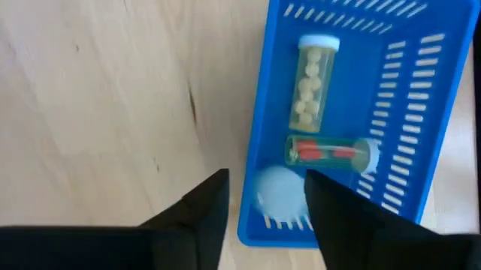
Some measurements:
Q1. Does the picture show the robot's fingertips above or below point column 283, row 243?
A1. Above

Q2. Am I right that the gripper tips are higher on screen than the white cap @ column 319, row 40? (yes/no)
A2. No

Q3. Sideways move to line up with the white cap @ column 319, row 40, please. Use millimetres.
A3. Right: 51 millimetres

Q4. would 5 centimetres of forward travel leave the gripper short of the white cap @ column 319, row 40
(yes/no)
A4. Yes

